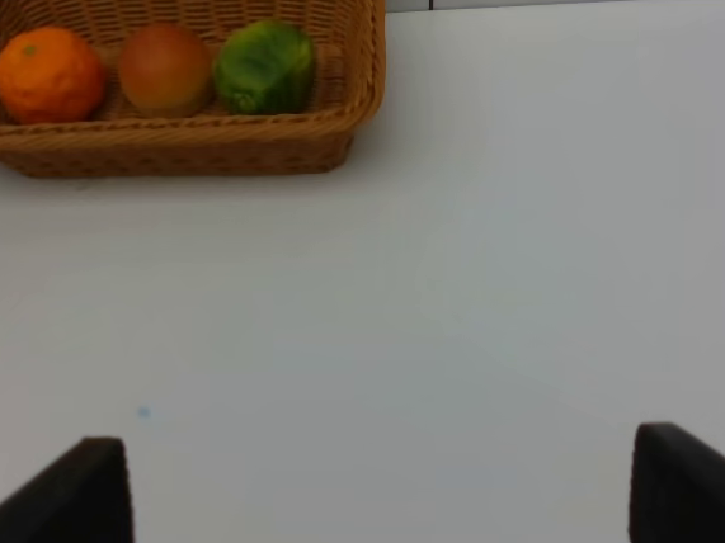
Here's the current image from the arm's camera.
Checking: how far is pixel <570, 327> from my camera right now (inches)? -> About 16.9 inches.
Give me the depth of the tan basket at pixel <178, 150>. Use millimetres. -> About 485 millimetres.
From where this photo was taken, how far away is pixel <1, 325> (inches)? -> About 18.0 inches.
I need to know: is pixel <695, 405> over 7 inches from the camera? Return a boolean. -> True
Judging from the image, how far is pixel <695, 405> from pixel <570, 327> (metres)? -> About 0.073 metres.
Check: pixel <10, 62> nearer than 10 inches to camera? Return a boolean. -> False
